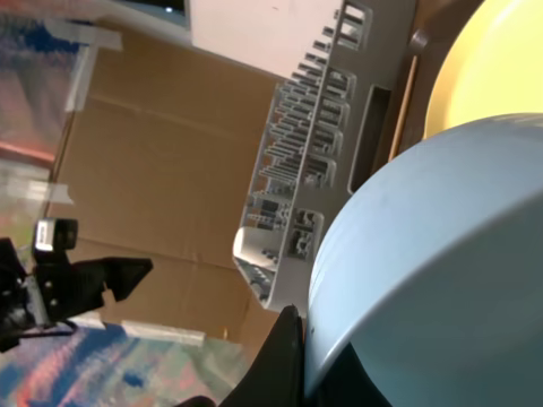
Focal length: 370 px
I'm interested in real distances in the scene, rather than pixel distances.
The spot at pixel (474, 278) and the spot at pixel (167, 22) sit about 46 inches from each other.
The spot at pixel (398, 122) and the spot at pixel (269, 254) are 13 inches apart.
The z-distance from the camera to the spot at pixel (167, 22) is 42 inches.
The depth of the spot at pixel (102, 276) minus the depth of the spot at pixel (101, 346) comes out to -22 inches.
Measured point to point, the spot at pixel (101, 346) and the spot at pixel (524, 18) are 46 inches apart.
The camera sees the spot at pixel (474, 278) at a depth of 4 inches.
